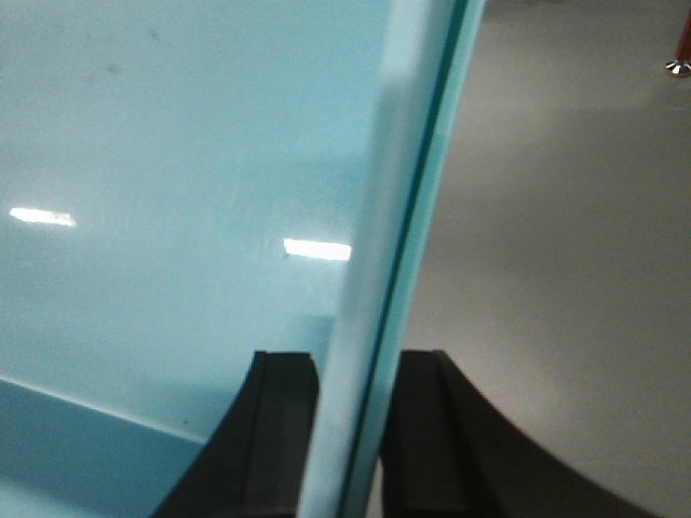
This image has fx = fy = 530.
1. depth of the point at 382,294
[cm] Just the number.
8.8
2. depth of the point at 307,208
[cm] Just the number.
17.2
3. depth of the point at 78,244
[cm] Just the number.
19.4
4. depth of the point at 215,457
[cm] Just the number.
7.6
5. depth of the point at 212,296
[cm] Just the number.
18.1
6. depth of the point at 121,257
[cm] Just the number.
18.9
